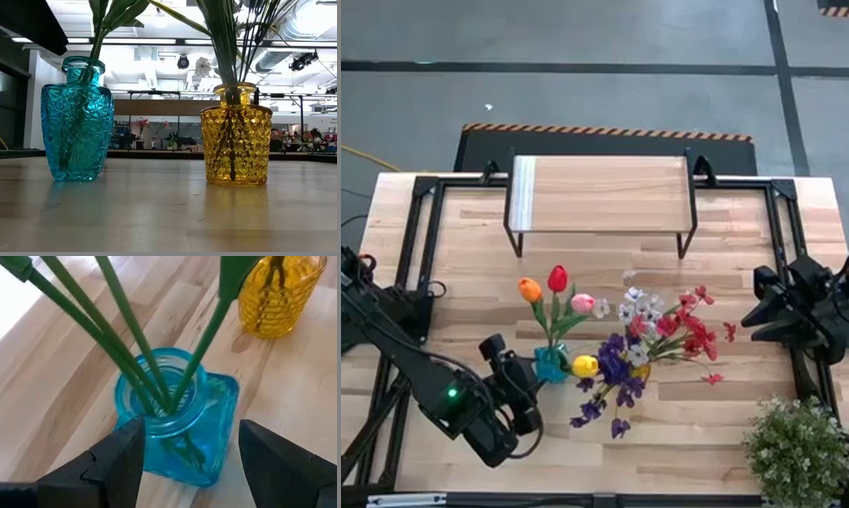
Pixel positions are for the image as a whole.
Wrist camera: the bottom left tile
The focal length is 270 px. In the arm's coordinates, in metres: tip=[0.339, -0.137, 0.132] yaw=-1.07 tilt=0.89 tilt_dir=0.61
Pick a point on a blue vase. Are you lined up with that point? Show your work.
Blue vase: pixel (178, 429)
Spot straight below the gripper: (200, 455)
Offset right in the picture: about -0.007 m
Offset up in the picture: about 0.005 m
Picture right, in the arm's axes = (cos(yaw), sin(yaw)) = (cos(-1.07), sin(-1.07)) = (0.480, -0.877)
Picture up, in the arm's axes = (-sin(yaw), cos(yaw)) = (0.877, 0.480)
Move = offset right * picture right + offset up * picture up = -0.007 * (0.480, -0.877) + 0.005 * (0.877, 0.480) = (0.001, 0.009) m
Target = tip + move = (0.339, -0.137) + (0.001, 0.009) = (0.340, -0.128) m
Distance to move = sqrt(0.001^2 + 0.009^2) = 0.009 m
Lined up (within 0.02 m)? 0.009 < 0.02, so yes
